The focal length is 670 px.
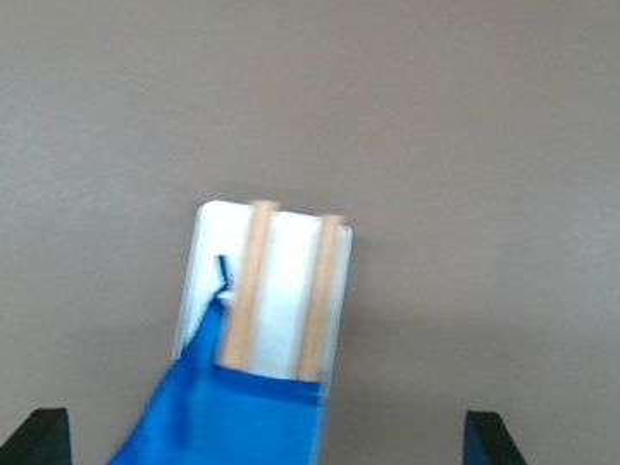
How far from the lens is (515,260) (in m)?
0.502

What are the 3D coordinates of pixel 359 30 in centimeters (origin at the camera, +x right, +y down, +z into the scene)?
(3.7, -15.3, 49.6)

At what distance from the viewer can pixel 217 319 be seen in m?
0.386

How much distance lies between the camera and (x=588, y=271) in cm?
50.9

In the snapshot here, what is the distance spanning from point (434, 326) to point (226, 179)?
18.5 cm

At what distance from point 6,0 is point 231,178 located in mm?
204

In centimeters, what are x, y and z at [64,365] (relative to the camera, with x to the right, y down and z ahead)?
(-16.7, 9.1, 45.8)

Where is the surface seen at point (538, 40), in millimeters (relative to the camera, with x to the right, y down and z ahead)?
(178, -150, 513)

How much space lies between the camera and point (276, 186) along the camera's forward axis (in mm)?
482

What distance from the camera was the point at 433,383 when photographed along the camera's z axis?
19.28 inches

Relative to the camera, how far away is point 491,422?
14.3 centimetres

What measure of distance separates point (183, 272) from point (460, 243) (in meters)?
0.203

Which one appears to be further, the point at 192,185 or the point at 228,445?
the point at 192,185

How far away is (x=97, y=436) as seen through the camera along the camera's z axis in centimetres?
45.9

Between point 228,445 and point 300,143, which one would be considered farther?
point 300,143

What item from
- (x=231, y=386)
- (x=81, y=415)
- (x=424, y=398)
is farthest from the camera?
(x=424, y=398)

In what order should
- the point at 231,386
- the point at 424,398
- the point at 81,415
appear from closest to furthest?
the point at 231,386 < the point at 81,415 < the point at 424,398

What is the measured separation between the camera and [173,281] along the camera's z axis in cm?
47.1

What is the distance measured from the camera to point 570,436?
0.501m

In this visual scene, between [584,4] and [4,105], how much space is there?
1.463 feet

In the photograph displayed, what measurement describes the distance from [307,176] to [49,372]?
224mm

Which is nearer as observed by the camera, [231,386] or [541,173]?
[231,386]

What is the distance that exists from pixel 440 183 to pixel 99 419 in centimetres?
29.4
